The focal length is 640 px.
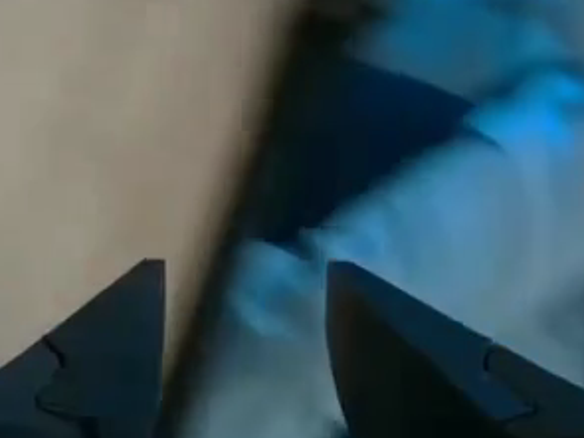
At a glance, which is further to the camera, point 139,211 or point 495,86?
point 495,86

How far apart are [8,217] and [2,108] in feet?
0.161

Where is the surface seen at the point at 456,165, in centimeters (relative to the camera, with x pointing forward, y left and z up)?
(40.2, -9.5, 3.3)

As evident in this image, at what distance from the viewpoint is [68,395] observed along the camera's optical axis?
6.0 cm

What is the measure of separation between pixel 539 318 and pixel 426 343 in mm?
385

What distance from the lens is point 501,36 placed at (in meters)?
0.430

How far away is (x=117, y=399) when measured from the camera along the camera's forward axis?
0.067m

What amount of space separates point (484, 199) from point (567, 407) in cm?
35.7

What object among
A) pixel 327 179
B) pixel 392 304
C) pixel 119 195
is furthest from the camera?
pixel 327 179

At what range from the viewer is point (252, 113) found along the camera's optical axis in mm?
336

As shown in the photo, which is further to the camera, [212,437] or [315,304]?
[315,304]

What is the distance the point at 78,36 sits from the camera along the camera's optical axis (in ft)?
0.941

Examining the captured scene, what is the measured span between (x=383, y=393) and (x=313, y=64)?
11.48 inches

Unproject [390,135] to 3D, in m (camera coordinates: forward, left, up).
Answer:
(0.380, -0.055, 0.048)

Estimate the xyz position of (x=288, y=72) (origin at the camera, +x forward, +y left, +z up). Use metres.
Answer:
(0.349, 0.003, 0.080)

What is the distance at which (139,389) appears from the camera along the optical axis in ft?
0.259

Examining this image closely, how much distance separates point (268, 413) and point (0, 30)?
228 millimetres

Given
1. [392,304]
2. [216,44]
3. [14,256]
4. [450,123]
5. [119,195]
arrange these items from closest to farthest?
1. [392,304]
2. [14,256]
3. [119,195]
4. [216,44]
5. [450,123]

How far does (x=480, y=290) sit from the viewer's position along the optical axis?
411mm

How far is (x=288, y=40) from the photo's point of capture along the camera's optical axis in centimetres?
35.0

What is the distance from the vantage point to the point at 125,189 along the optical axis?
0.298m

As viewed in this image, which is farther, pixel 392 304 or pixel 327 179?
pixel 327 179

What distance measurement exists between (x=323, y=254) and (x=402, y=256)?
0.053 m
